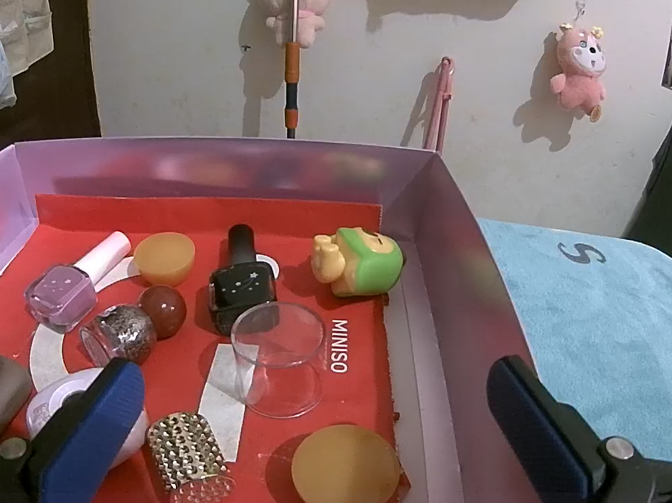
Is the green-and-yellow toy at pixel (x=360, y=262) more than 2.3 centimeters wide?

Yes.

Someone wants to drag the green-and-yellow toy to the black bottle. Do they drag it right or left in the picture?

left

